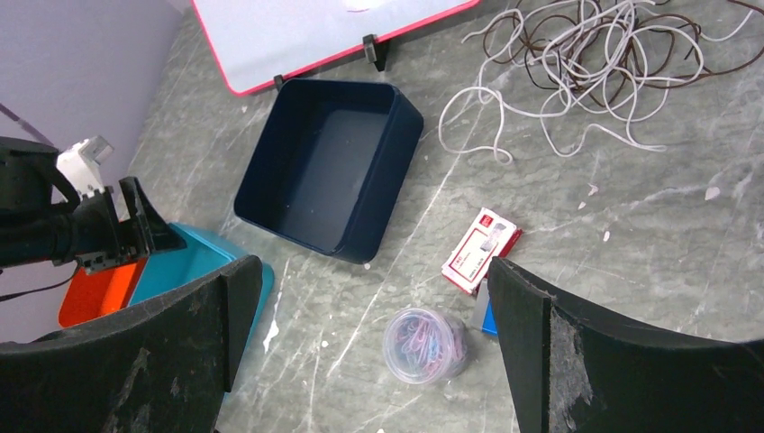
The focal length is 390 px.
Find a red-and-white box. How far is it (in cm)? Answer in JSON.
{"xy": [492, 236], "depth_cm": 34.0}
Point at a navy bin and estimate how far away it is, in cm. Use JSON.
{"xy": [324, 175], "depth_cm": 48.5}
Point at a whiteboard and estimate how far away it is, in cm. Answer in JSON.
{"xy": [274, 38], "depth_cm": 52.1}
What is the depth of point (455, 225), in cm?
37.8
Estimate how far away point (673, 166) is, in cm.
29.9
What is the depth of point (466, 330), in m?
0.345
